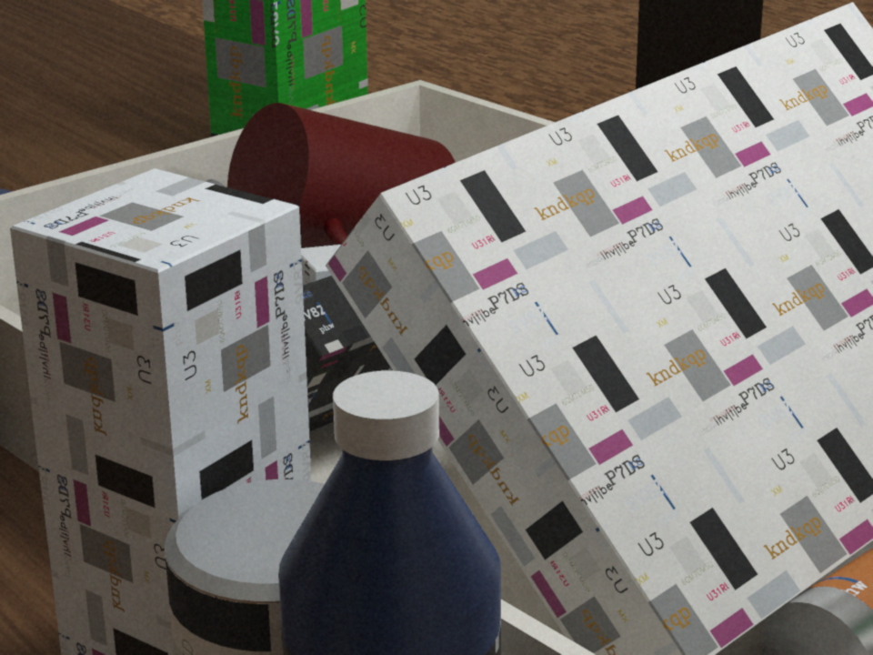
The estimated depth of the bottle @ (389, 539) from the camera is 48.7cm.
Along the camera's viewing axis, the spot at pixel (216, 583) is 55.1cm out.
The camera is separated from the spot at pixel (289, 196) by 95.6cm.
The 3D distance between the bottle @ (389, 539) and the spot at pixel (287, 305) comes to 15.2cm.
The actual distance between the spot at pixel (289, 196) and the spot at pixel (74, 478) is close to 36.1cm.
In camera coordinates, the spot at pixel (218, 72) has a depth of 117.5cm.
